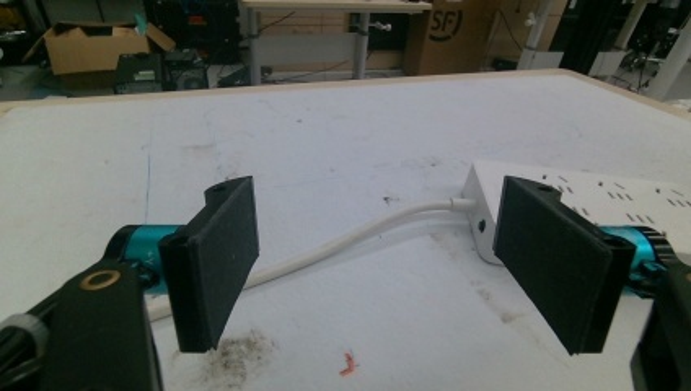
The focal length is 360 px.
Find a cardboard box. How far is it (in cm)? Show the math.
Location: (450, 30)
Edges: (408, 37), (488, 37)
Apparent size = 488 - 408 = 80 px
Actual size ~ 57.6 cm
Depth = focal length * actual size / apparent size = 360 * 57.6 / 80 = 259.2 cm
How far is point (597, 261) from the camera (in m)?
0.07
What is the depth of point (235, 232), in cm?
8.7
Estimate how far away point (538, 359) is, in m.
0.18
